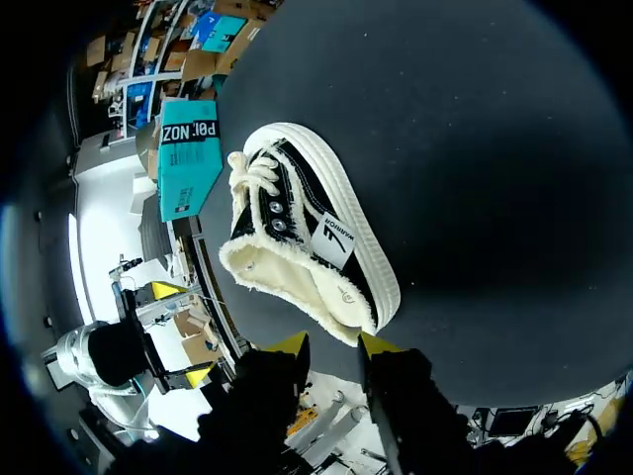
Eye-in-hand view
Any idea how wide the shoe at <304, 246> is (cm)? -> Just about 13.2 cm.
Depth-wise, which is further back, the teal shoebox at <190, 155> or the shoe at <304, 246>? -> The teal shoebox.
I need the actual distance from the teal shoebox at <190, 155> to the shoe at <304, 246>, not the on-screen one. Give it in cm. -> I get 39.1 cm.
